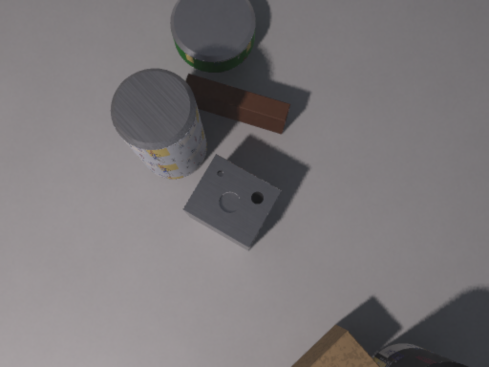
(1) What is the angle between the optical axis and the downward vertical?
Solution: 11°.
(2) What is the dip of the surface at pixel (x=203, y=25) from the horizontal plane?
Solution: 0°.
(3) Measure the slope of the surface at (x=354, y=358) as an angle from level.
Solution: 0°.
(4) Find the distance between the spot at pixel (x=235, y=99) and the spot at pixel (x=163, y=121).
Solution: 11 cm.
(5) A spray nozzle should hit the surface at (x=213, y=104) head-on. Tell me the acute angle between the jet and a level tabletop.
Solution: 1°.
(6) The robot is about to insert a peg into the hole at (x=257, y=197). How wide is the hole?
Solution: 1 cm.
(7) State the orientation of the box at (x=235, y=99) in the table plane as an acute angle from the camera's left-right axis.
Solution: 18°.
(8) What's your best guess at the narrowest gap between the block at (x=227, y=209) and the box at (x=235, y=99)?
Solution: 5 cm.
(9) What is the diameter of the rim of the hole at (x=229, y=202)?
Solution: 2 cm.
